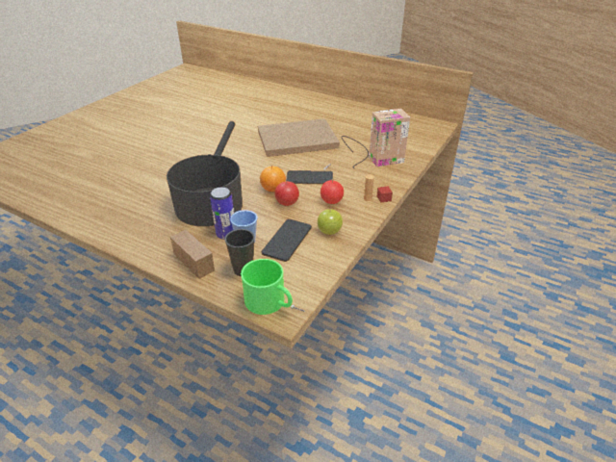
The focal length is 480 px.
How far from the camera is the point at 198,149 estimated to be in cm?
164.9

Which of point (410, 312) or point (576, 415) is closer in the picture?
point (576, 415)

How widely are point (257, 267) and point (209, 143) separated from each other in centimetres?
75.4

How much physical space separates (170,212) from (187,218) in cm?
8.9

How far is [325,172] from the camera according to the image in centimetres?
150.9

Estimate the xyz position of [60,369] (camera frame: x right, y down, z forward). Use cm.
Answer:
(-92.0, 51.3, 177.2)

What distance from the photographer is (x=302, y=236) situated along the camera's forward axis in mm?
1257

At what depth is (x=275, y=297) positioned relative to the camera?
3.395 feet

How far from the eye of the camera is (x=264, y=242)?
1.251 m

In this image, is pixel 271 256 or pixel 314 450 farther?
pixel 314 450

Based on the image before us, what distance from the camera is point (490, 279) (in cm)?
213.7

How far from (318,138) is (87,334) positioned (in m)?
1.198

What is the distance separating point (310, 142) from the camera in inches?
64.21

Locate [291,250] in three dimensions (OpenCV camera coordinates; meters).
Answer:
(-0.043, 0.050, 1.211)

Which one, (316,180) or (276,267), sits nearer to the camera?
(276,267)

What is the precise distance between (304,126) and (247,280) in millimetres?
824

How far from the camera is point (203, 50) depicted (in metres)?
2.243
